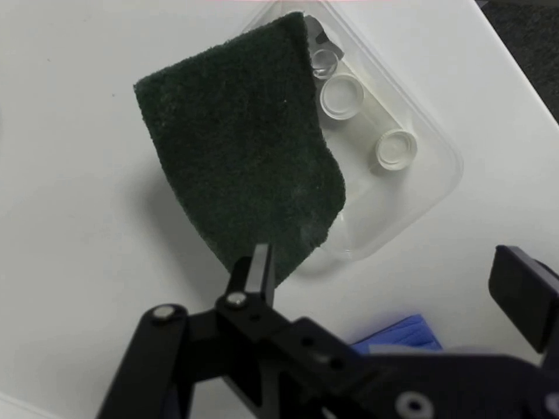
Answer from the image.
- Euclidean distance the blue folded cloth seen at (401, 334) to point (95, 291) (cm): 28.1
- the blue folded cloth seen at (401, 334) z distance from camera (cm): 39.9
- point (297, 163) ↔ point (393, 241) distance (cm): 13.0
